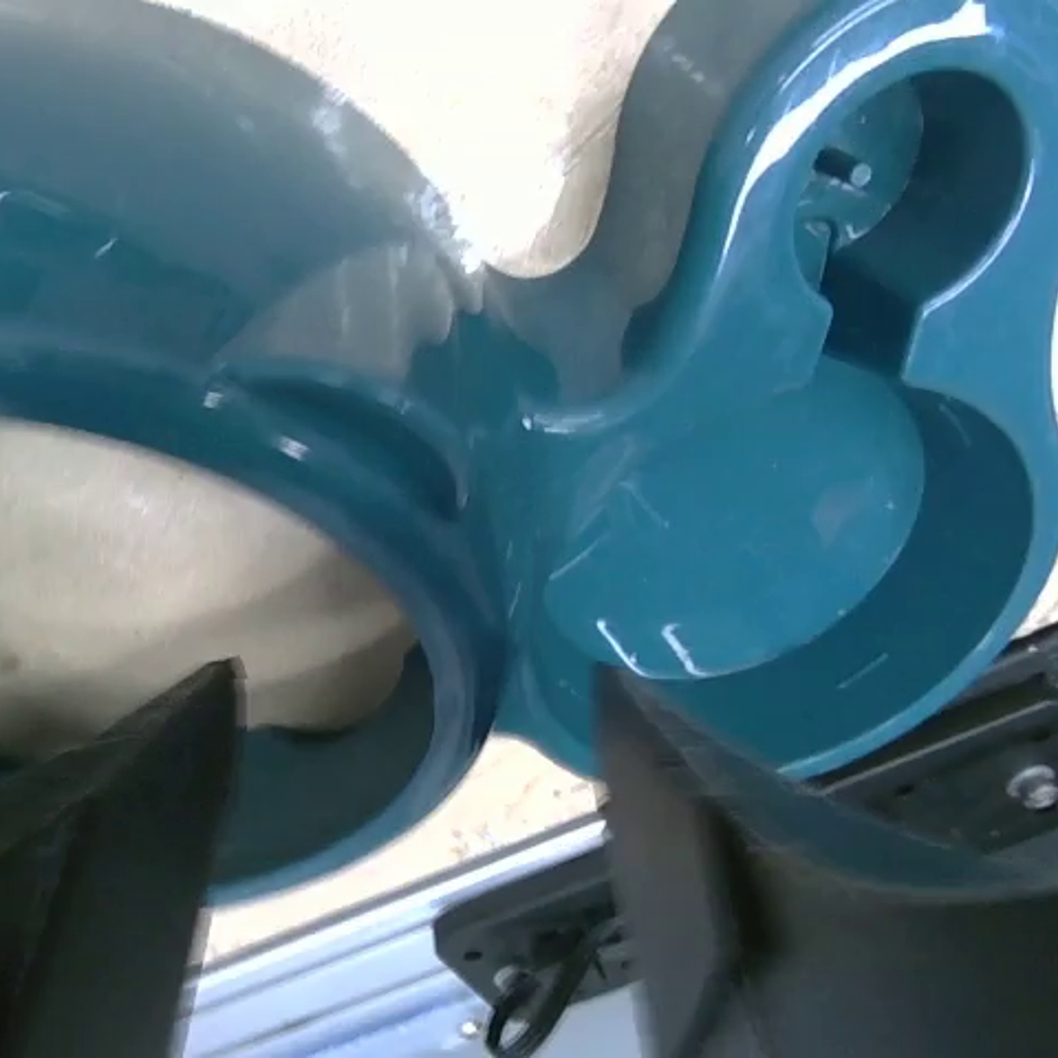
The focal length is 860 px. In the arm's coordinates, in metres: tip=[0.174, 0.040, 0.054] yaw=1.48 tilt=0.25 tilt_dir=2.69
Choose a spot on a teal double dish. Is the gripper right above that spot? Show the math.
Teal double dish: at (779, 488)
Where the gripper would land: (414, 677)
Error right in the image ≈ 0.079 m
Error up in the image ≈ 0.011 m
Image right, in the arm's axes = (cos(yaw), sin(yaw)) = (cos(1.48), sin(1.48)) = (0.091, 0.996)
Image up, in the arm's axes = (-sin(yaw), cos(yaw)) = (-0.996, 0.091)
Move = error right * image right + error up * image up = 0.079 * (0.091, 0.996) + 0.011 * (-0.996, 0.091) = (-0.004, 0.080) m
New position = tip + move = (0.174, 0.040) + (-0.004, 0.080) = (0.170, 0.120) m
Length of the move = sqrt((-0.004)^2 + 0.080^2) = 0.080 m
Lined up (within 0.02 m)? 0.080 >= 0.02, so no
